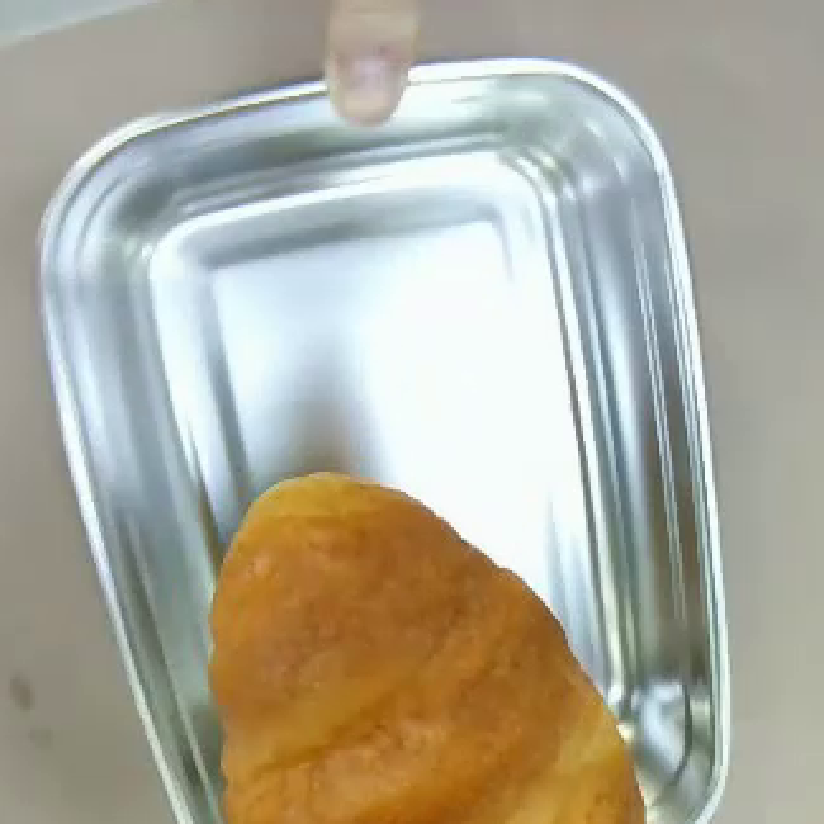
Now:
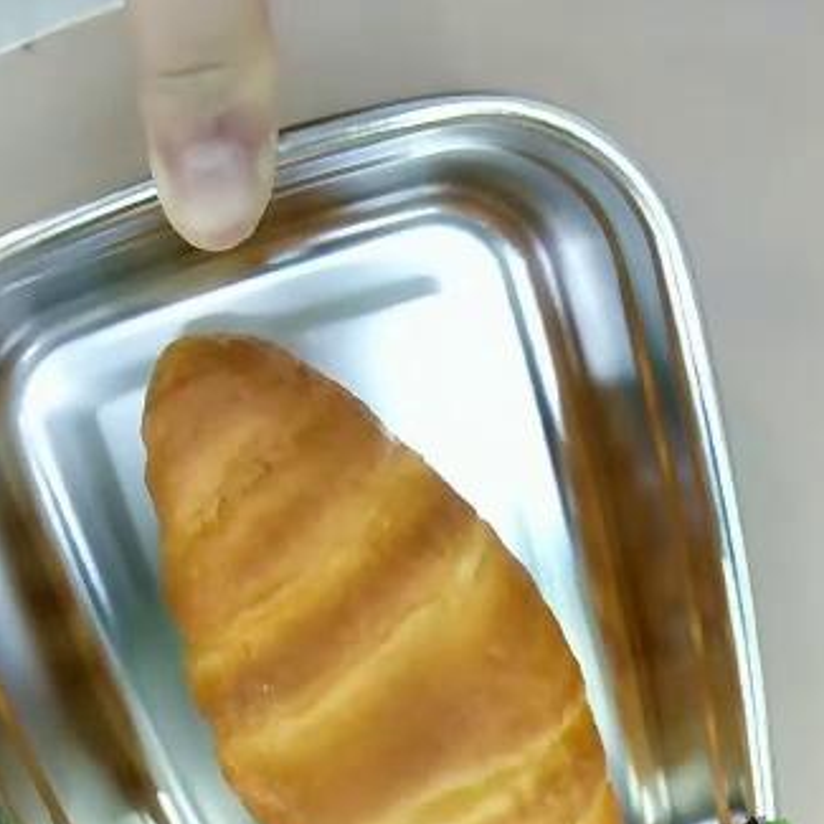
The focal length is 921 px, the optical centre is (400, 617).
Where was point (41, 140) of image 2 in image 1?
[199, 65]
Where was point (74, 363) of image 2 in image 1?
[203, 234]
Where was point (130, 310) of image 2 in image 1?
[254, 196]
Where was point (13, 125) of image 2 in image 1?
[178, 51]
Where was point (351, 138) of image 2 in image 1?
[457, 77]
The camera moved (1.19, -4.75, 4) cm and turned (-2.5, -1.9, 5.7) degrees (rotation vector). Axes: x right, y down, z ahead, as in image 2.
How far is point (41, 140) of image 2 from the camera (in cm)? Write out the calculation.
Match in image 1: (199, 65)
Lens distortion: too large to triangulate
Estimated depth: about 14.9 cm
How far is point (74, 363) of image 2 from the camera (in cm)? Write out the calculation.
Match in image 1: (203, 234)
Lens distortion: too large to triangulate
Estimated depth: about 16.0 cm
